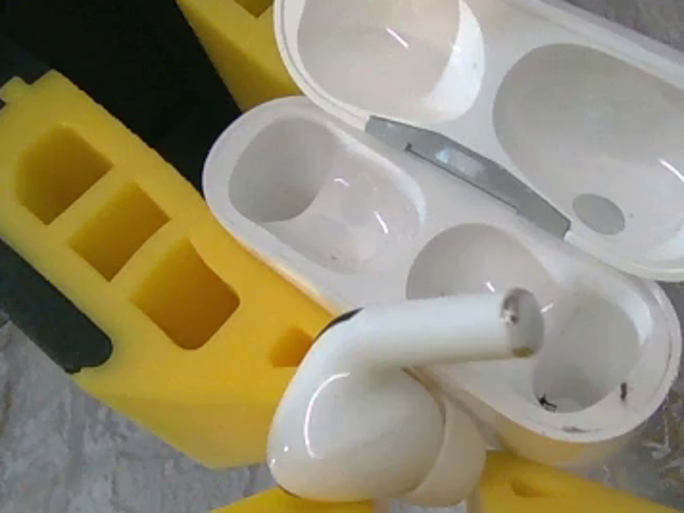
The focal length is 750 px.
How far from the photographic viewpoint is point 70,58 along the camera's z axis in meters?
0.12

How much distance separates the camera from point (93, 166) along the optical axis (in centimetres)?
10.2

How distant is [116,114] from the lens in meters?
0.13

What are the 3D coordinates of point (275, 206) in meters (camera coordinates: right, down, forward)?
(-0.007, -0.006, 0.088)

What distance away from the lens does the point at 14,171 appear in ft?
0.32

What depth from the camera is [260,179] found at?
8.7 cm

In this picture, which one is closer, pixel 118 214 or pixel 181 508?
pixel 118 214

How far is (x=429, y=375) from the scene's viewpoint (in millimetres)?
72

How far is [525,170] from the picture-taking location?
0.255 ft

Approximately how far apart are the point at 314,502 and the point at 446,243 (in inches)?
1.20

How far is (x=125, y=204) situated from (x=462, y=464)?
51 mm

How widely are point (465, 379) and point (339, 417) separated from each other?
13mm

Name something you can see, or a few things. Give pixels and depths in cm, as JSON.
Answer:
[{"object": "charging case", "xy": [360, 216], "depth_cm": 8.3}, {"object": "earbud", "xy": [383, 408], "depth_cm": 7.1}, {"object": "lid", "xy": [575, 112], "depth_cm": 8.0}]

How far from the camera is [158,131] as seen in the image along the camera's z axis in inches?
5.53

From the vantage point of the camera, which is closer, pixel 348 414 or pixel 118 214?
pixel 348 414

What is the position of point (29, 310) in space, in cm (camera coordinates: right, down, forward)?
(-3.6, 0.6, 9.1)
